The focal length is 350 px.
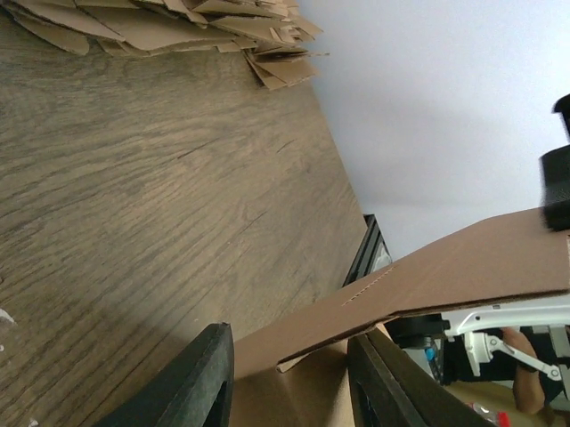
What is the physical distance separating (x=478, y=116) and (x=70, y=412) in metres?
0.717

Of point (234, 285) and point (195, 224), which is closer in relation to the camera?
point (195, 224)

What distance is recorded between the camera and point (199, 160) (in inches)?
14.36

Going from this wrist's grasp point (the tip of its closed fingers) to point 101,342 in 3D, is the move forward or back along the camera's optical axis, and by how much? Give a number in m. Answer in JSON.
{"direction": "forward", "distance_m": 0.144}

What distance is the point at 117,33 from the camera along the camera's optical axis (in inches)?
10.65

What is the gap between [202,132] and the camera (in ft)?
1.244

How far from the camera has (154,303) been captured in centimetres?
28.1

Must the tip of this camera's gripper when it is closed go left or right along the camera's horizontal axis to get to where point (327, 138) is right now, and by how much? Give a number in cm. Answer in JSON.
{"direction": "right", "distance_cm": 7.6}

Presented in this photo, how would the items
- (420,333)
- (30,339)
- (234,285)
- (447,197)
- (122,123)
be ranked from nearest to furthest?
1. (30,339)
2. (122,123)
3. (234,285)
4. (420,333)
5. (447,197)

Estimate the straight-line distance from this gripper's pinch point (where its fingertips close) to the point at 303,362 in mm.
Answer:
12

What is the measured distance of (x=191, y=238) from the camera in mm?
330

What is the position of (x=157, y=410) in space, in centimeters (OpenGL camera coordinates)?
(-2.1, -3.1, -5.4)

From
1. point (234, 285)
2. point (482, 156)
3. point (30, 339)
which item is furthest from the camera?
point (482, 156)

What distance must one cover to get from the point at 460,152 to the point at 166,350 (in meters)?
0.636

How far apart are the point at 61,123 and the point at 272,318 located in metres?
0.285

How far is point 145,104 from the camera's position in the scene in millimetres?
320

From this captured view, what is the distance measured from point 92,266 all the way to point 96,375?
74 millimetres

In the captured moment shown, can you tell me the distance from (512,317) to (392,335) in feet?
0.501

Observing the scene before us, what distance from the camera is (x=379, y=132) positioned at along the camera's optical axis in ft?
2.357

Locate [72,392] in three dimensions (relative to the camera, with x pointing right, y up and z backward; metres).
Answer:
(-0.136, -0.111, -0.217)

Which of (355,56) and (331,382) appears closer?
(331,382)

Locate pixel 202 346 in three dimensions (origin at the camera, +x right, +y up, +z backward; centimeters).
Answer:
(-1.9, -2.9, -7.8)

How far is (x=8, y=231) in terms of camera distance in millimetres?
208

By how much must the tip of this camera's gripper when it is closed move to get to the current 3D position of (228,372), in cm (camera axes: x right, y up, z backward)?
(-1.6, -0.6, 0.5)

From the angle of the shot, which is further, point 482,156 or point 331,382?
point 482,156

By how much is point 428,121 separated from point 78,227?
63.4 centimetres

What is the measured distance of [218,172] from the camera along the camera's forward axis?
1.266 feet
